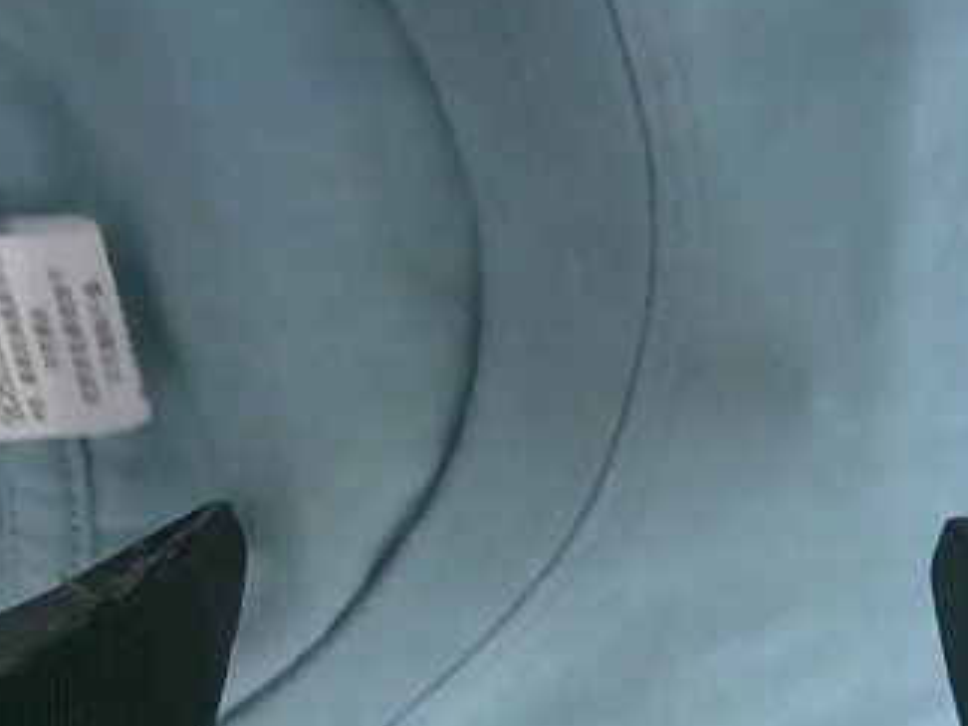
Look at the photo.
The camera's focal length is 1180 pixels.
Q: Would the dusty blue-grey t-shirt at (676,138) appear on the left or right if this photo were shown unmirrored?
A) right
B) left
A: A
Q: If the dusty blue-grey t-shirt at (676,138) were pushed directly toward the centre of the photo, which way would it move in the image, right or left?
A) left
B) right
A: A
